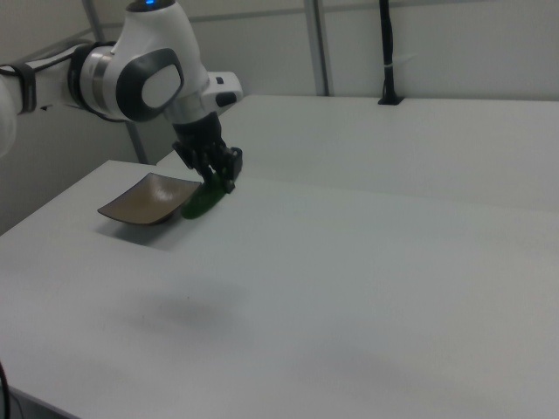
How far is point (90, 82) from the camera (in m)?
0.713
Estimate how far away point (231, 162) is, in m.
0.886
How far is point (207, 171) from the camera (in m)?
0.969
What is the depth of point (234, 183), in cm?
95.7
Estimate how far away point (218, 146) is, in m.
0.885
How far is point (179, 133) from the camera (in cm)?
85.9
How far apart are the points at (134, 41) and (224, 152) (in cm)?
24.5
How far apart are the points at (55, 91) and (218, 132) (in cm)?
25.7
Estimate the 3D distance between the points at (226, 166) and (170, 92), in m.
0.228
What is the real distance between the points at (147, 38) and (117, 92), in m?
0.085
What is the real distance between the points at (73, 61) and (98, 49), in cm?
3.8
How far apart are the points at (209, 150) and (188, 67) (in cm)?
16.6
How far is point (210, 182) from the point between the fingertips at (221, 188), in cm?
2.4
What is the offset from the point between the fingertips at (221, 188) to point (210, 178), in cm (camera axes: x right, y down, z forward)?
-1.9, -1.8, 0.0
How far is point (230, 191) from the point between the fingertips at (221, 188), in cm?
2.8
